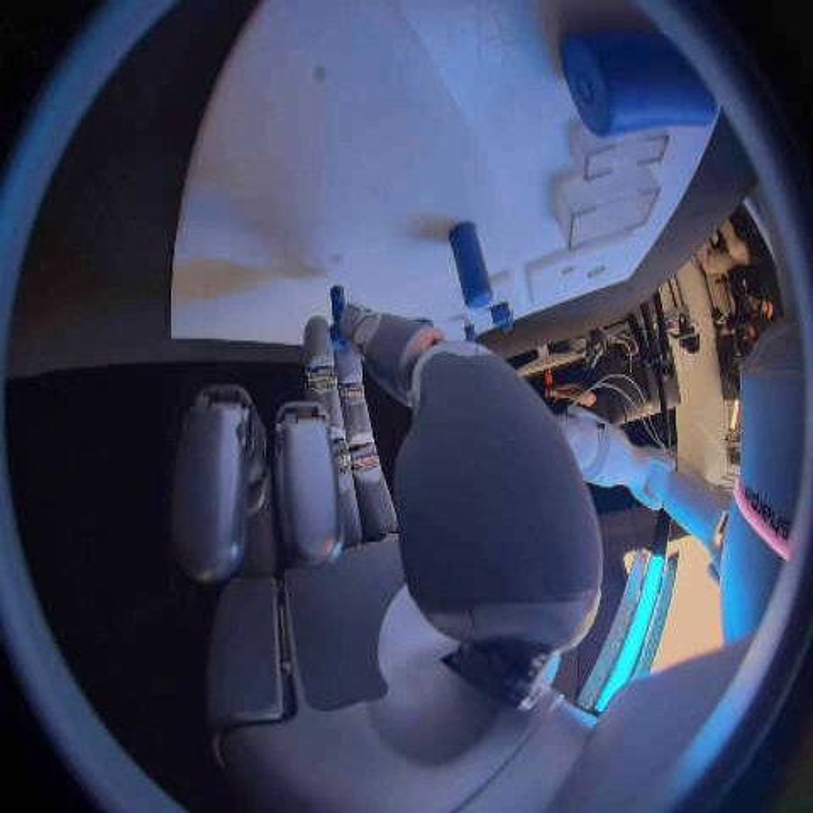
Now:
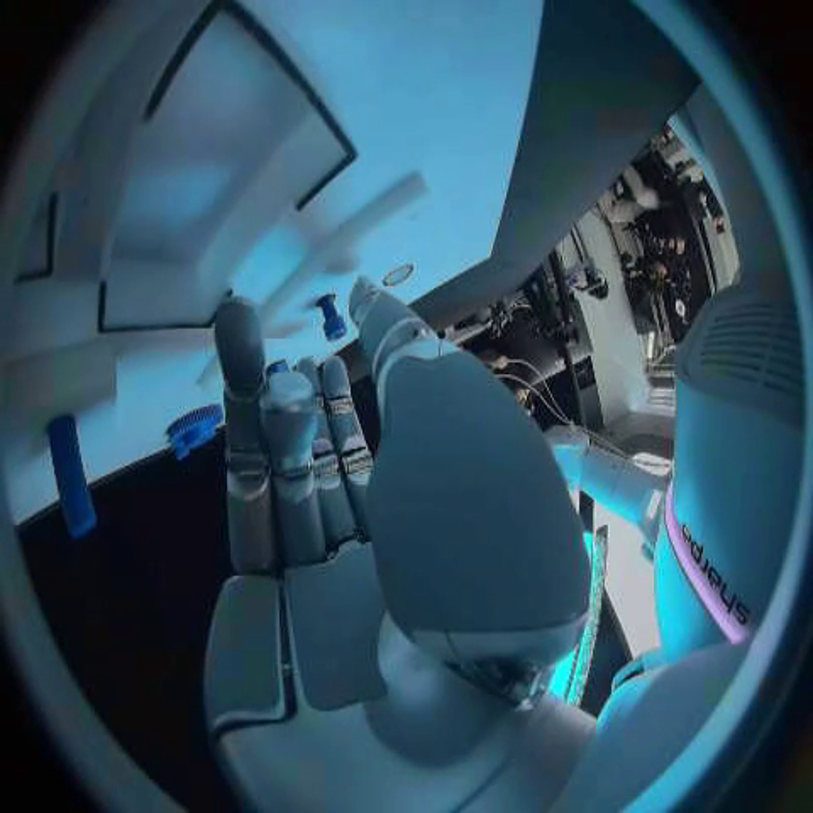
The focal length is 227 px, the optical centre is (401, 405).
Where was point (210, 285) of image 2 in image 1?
[588, 231]
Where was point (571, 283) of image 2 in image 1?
[667, 327]
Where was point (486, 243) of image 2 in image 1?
[632, 268]
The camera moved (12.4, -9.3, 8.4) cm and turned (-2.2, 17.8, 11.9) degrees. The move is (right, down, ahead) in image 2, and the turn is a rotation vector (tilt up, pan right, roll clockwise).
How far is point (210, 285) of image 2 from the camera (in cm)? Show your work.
In image 1: (588, 231)
Lens distortion: too large to triangulate
Depth ≈ 4.9 cm
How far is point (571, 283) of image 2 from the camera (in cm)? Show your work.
In image 1: (667, 327)
Lens distortion: too large to triangulate
Depth ≈ 112.4 cm
